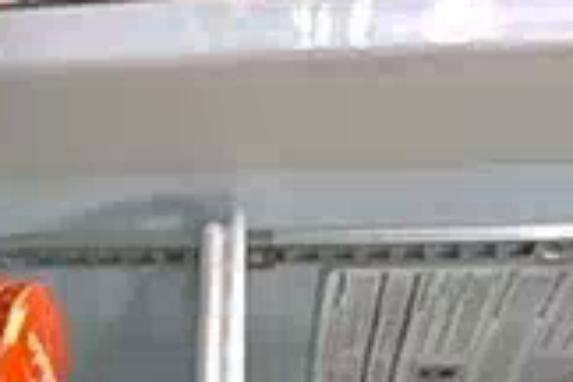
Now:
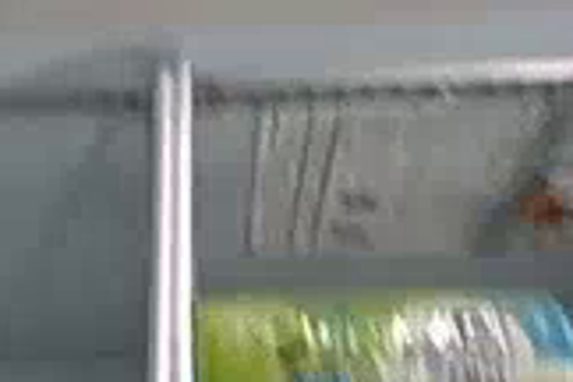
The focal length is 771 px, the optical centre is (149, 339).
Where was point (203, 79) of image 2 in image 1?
[258, 236]
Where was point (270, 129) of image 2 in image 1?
[335, 284]
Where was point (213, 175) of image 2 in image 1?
[268, 339]
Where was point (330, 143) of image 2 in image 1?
[406, 304]
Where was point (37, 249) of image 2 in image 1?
out of view
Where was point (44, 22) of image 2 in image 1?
[75, 168]
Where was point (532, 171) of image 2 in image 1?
out of view
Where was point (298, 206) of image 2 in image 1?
[367, 376]
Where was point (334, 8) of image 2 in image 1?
[414, 155]
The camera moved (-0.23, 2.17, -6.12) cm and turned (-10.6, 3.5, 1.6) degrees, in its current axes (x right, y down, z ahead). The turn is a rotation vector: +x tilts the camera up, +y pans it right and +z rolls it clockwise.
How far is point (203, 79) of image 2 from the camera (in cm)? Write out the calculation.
Same point in image 1: (258, 236)
Lens distortion: small
With the camera's turn undone = (258, 236) rotated by (10.6, -3.5, -1.6) degrees = (209, 84)
Parallax in x = 209 - 203 = 6 px, too small to triangulate
Depth by eye ≈ 36.3 cm
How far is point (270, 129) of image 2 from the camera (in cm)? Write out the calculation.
Same point in image 1: (335, 284)
Lens distortion: small
With the camera's turn undone = (335, 284) rotated by (10.6, -3.5, -1.6) degrees = (287, 134)
Parallax in x = 287 - 270 = 17 px
Pixels from centre = 287 - 149 = 138 px
Depth = (focal length · move right - pixels from centre · move ahead) / parallax = (771 · (-0.23) - 138 · (-6.12)) / 17 = (-177.33 - (-844.56)) / 17 = 667.23 / 17 = 39.2 cm
